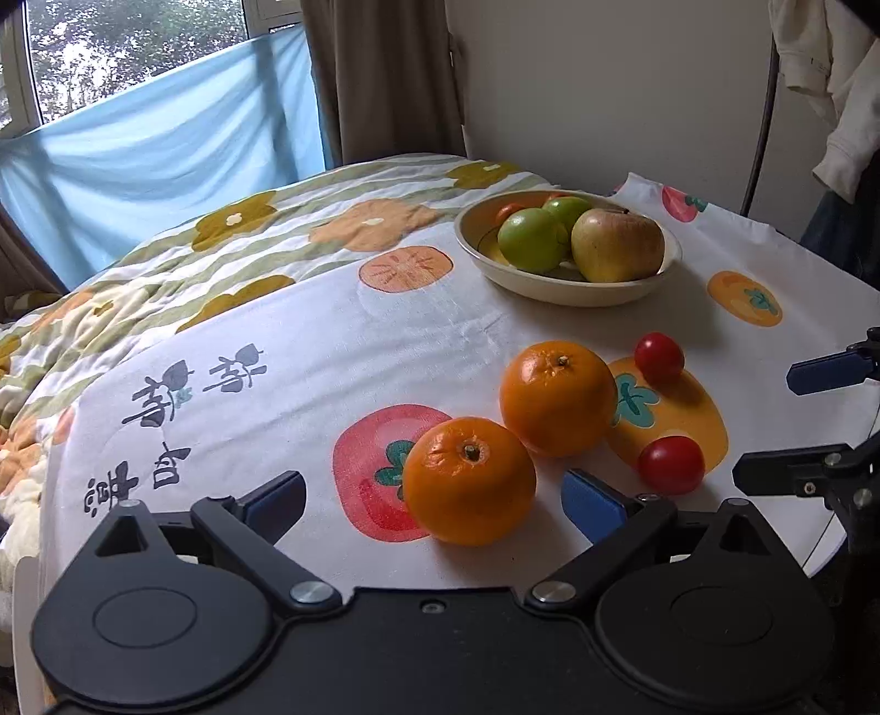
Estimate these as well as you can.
the orange at (468,475) grasp width: 5.5cm
sensor-to-bowl distance: 26.3cm
the flowered quilt at (267,242) depth: 88.1cm
the flowered quilt at (267,242) → the orange at (468,475) length: 90.8cm
